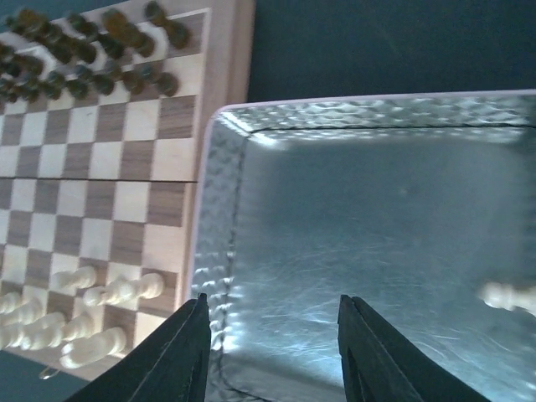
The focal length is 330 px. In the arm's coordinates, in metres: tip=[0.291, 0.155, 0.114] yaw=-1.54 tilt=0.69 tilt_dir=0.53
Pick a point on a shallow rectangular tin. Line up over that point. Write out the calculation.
Shallow rectangular tin: pixel (394, 201)
Where the gripper would land: (338, 281)
Gap right in the picture ~ 0.033 m
Gap up in the picture ~ 0.045 m
Picture right, in the arm's axes = (cos(yaw), sin(yaw)) = (cos(-1.54), sin(-1.54)) = (0.031, -1.000)
Picture up, in the arm's axes = (-sin(yaw), cos(yaw)) = (1.000, 0.031)
Move = gap right * picture right + gap up * picture up = 0.033 * (0.031, -1.000) + 0.045 * (1.000, 0.031) = (0.046, -0.032) m
New position = tip + move = (0.291, 0.155) + (0.046, -0.032) = (0.337, 0.123) m
Length of the move = sqrt(0.046**2 + (-0.032)**2) = 0.056 m
Lined up before the move (within 0.02 m)? 0.056 >= 0.02, so no
